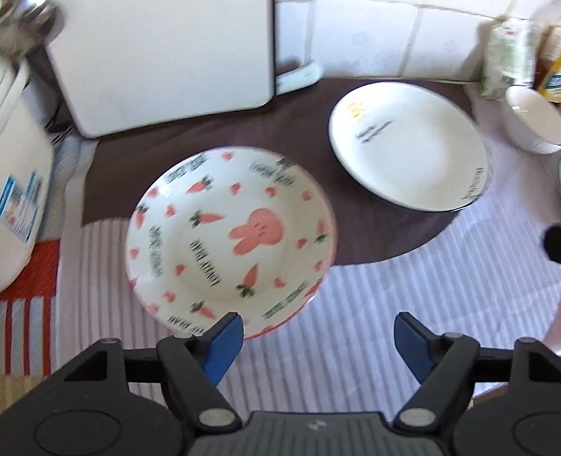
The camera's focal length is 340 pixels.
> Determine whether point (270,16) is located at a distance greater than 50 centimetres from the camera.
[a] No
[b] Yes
[a]
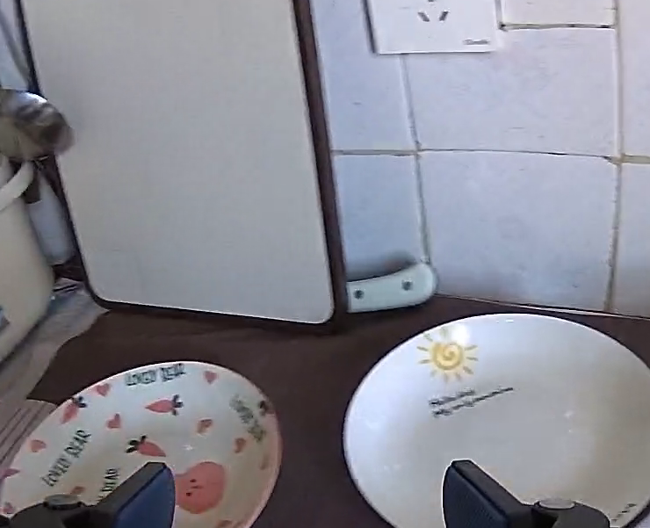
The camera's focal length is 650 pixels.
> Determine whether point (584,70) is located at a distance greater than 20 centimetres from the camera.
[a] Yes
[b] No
[a]
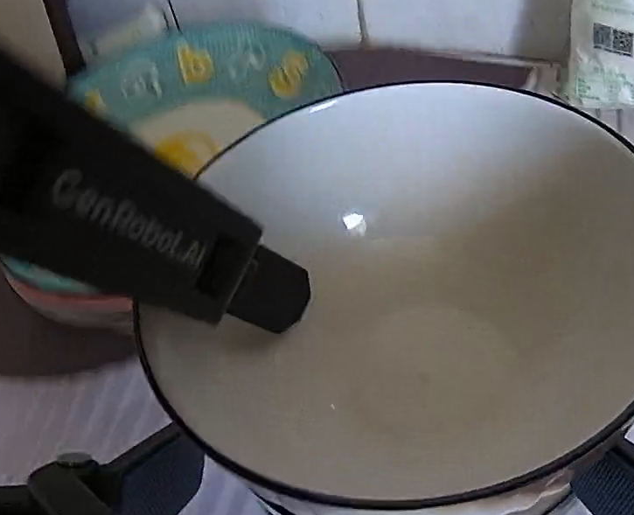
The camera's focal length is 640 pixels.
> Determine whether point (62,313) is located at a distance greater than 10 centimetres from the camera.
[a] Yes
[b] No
[a]
